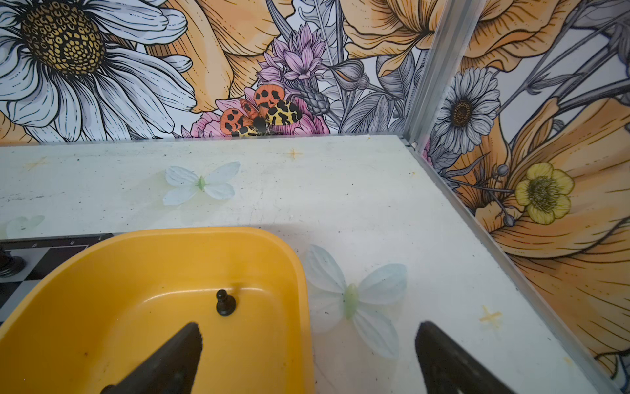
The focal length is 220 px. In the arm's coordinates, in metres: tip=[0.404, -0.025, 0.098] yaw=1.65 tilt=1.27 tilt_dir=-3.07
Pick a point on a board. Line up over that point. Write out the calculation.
Board: at (51, 252)
Spot straight below the gripper: (305, 354)
Offset right in the image ≈ -0.239 m
Offset up in the image ≈ 0.091 m
Image right, in the arm's axes = (cos(yaw), sin(yaw)) = (cos(1.65), sin(1.65)) = (-0.079, 0.997)
Image up, in the arm's axes = (-sin(yaw), cos(yaw)) = (-0.997, -0.079)
Move = offset right × image right + offset up × image up = -0.239 × (-0.079, 0.997) + 0.091 × (-0.997, -0.079) = (-0.072, -0.245) m
Goal = tip + move = (0.404, -0.025) + (-0.072, -0.245) = (0.332, -0.270) m
Distance to move = √((-0.072)² + (-0.245)²) = 0.255 m
Lined up to begin with (within 0.02 m)? 0.255 ≥ 0.02, so no
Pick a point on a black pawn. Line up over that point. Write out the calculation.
Black pawn: at (225, 303)
Spot straight below the gripper: (305, 354)
Offset right in the image ≈ -0.065 m
Offset up in the image ≈ 0.047 m
Image right, in the arm's axes = (cos(yaw), sin(yaw)) = (cos(1.65), sin(1.65)) = (-0.079, 0.997)
Image up, in the arm's axes = (-sin(yaw), cos(yaw)) = (-0.997, -0.079)
Move = offset right × image right + offset up × image up = -0.065 × (-0.079, 0.997) + 0.047 × (-0.997, -0.079) = (-0.042, -0.069) m
Goal = tip + move = (0.404, -0.025) + (-0.042, -0.069) = (0.362, -0.094) m
Distance to move = √((-0.042)² + (-0.069)²) = 0.081 m
Lined up to begin with (within 0.02 m)? 0.081 ≥ 0.02, so no
